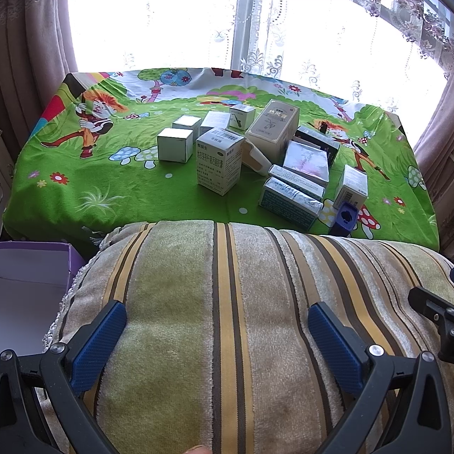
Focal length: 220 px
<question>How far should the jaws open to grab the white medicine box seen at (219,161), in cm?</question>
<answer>Best guess: 5.5 cm.</answer>
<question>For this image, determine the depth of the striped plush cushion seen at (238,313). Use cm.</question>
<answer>Depth: 10.7 cm.</answer>
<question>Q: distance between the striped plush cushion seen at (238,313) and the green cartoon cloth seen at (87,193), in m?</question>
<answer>Looks like 0.261 m.</answer>
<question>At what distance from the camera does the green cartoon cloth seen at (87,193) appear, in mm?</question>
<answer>256 mm or so.</answer>
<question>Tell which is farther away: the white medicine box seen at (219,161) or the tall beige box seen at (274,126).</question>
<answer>the tall beige box</answer>
